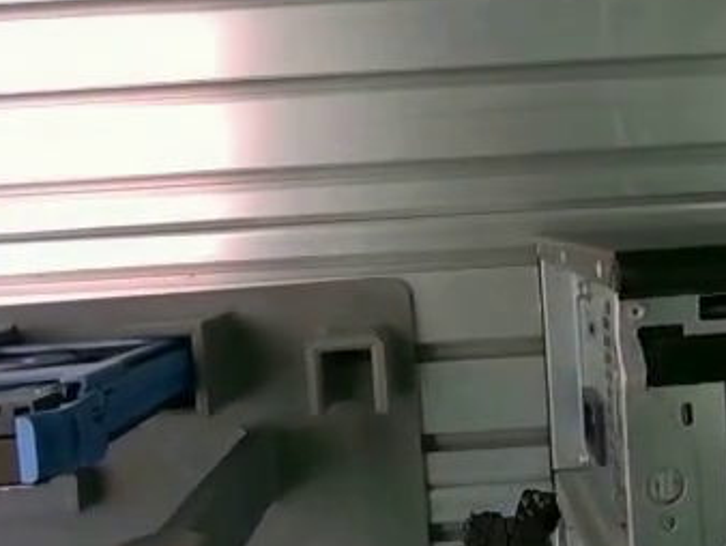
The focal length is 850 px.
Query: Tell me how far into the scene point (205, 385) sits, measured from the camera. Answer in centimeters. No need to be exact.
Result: 34
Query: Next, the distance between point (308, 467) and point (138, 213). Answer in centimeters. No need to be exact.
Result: 13
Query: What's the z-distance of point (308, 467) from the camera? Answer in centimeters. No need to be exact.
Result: 38
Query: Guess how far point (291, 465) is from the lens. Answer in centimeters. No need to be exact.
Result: 38
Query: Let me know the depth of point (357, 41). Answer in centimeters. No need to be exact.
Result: 37
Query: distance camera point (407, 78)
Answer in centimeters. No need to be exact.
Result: 37
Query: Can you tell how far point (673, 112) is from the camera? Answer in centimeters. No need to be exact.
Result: 36
